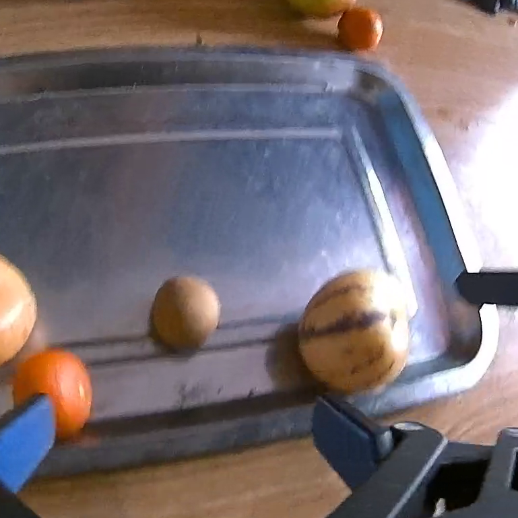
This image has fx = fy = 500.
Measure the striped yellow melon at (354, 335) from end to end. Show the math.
True span: about 4.8 cm
Edges: (354, 270), (354, 393)
Span in the image = 393 - 270 = 123 px
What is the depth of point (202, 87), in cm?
25.8
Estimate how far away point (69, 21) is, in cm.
26.8
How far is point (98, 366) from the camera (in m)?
0.199
